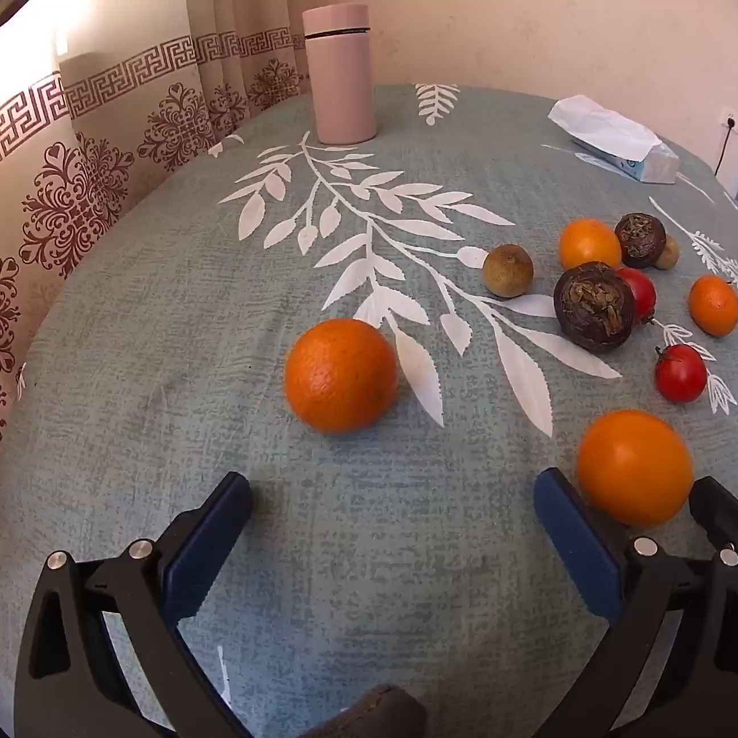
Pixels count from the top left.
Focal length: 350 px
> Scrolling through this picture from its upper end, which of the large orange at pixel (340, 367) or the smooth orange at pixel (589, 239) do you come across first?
the smooth orange
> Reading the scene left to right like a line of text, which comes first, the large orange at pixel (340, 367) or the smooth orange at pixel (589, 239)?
the large orange
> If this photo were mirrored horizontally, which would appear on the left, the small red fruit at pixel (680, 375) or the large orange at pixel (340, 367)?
the small red fruit
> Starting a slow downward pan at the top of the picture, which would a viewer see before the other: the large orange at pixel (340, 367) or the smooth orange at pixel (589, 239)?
the smooth orange
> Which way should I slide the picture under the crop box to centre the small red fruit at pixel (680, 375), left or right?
left
